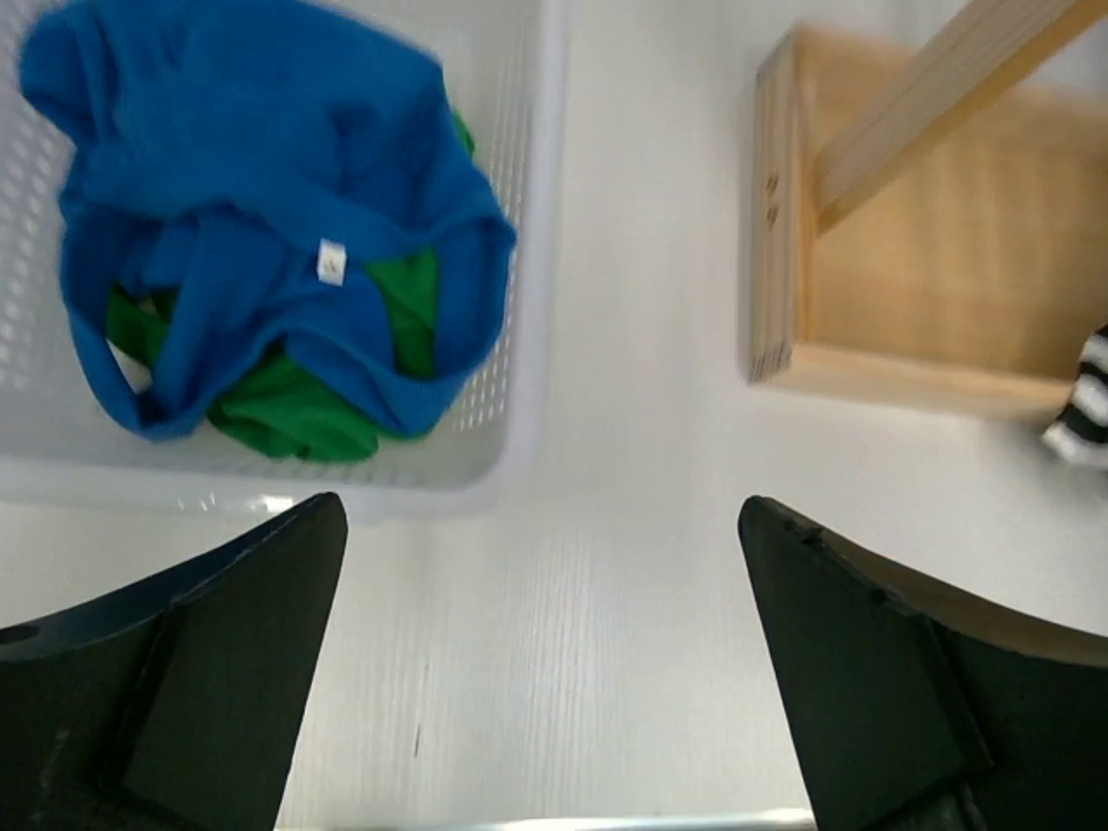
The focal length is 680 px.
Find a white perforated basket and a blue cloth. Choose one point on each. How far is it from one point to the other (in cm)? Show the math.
White perforated basket: pixel (502, 47), depth ≈ 39.6 cm
Blue cloth: pixel (244, 130), depth ≈ 28.4 cm
Gap across the image ≈ 14.0 cm
Depth gap = 39.6 - 28.4 = 11.2 cm
Straight-line distance = √(gap across the image² + depth gap²) = √(14.0² + 11.2²) = 17.9 cm
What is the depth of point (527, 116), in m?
0.332
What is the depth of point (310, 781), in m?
0.343
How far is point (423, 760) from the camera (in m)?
0.356
